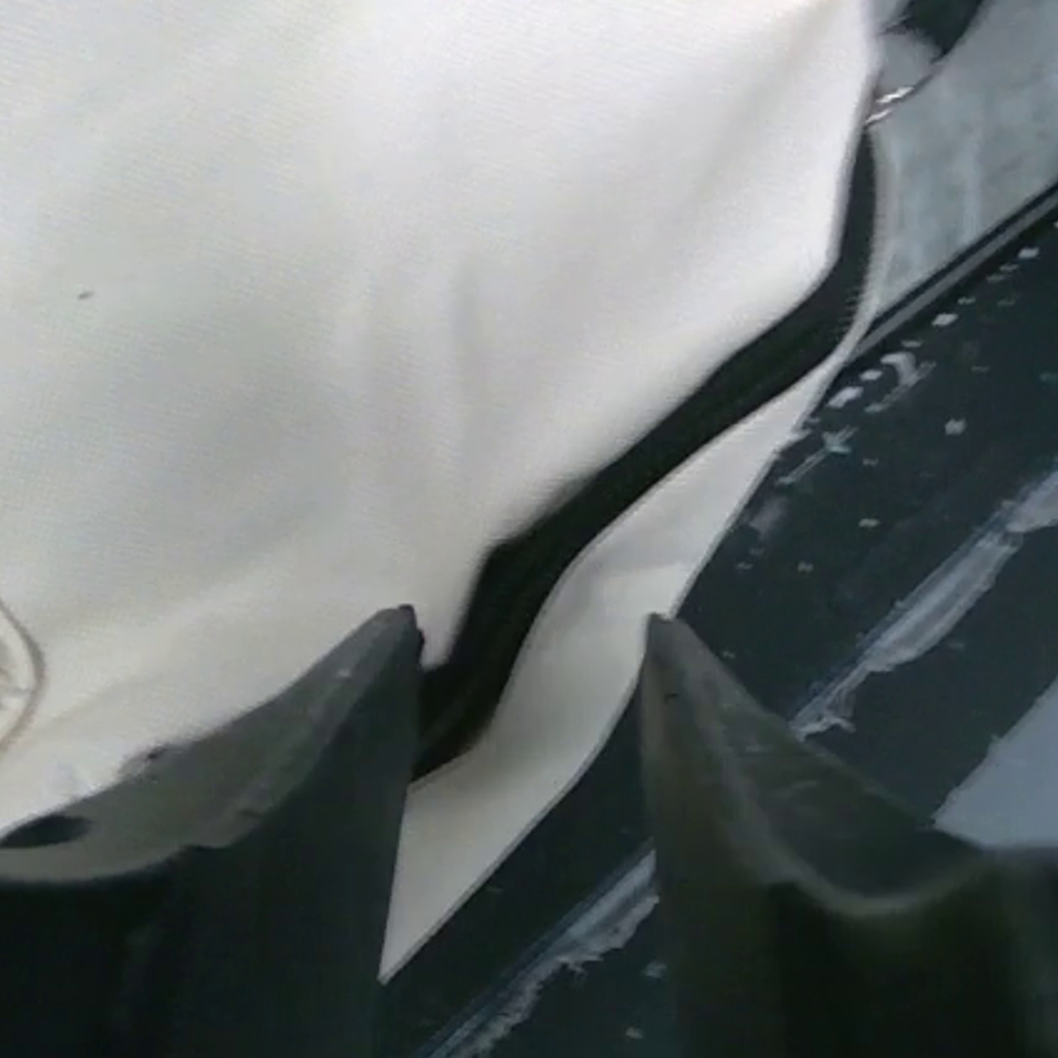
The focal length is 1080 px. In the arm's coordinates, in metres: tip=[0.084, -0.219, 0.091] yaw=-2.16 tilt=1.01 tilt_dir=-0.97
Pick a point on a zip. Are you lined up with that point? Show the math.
Zip: at (520, 602)
Spot straight below the gripper: (345, 599)
Offset right in the picture: about 0.014 m
Offset up in the picture: about 0.002 m
Picture right, in the arm's axes = (cos(yaw), sin(yaw)) = (cos(-2.16), sin(-2.16)) = (-0.556, -0.831)
Picture up, in the arm's axes = (-sin(yaw), cos(yaw)) = (0.831, -0.556)
Move = offset right * picture right + offset up * picture up = 0.014 * (-0.556, -0.831) + 0.002 * (0.831, -0.556) = (-0.006, -0.013) m
Goal = tip + move = (0.084, -0.219) + (-0.006, -0.013) = (0.078, -0.232) m
Distance to move = sqrt((-0.006)^2 + (-0.013)^2) = 0.014 m
Lined up (within 0.02 m)? 0.014 < 0.02, so yes
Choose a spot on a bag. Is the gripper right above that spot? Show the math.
Bag: at (183, 280)
Spot straight below the gripper: (345, 599)
Offset right in the picture: about -0.038 m
Offset up in the picture: about 0.054 m
Picture right, in the arm's axes = (cos(yaw), sin(yaw)) = (cos(-2.16), sin(-2.16)) = (-0.556, -0.831)
Picture up, in the arm's axes = (-sin(yaw), cos(yaw)) = (0.831, -0.556)
Move = offset right * picture right + offset up * picture up = -0.038 * (-0.556, -0.831) + 0.054 * (0.831, -0.556) = (0.066, 0.002) m
Goal = tip + move = (0.084, -0.219) + (0.066, 0.002) = (0.150, -0.217) m
Distance to move = sqrt(0.066^2 + 0.002^2) = 0.066 m
Lined up (within 0.02 m)? 0.066 >= 0.02, so no
